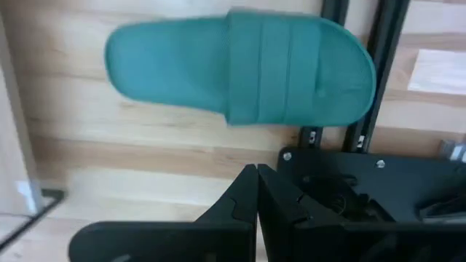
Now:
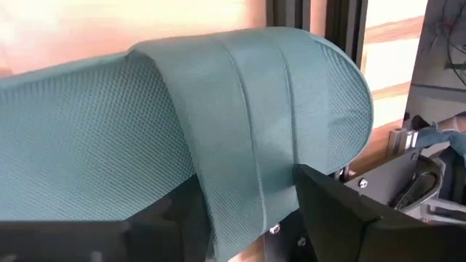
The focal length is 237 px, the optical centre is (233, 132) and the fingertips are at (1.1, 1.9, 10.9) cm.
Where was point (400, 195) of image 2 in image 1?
[433, 204]
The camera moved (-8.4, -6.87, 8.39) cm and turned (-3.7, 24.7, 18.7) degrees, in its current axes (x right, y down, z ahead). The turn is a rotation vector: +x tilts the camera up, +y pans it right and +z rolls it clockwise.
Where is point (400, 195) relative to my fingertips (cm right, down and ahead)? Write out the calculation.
Same point in image 1: (433, 204)
Lens distortion: small
Corrected for the turn = (433, 204) rotated by (3.7, -24.7, -18.7) degrees = (306, 136)
Disparity in x = 306 - 400 = -94 px
Pixels from centre = 306 - 233 = 73 px
Depth = (focal length * move right - pixels from centre * move ahead) / disparity = (237 * (-8.4) - 73 * 8.39) / (-94) = (-1990.8 - 612.47) / (-94) = -2603.27 / (-94) = 27.7 cm
Right of the camera ~ 19.8 cm
Down from the camera ~ 7.5 cm
Offset = (right, down, depth) - fingertips = (19.8, 7.5, 27.7) - (1.1, 1.9, 10.9) = (18.7, 5.6, 16.8) cm
Is that point where the fingertips would close? no
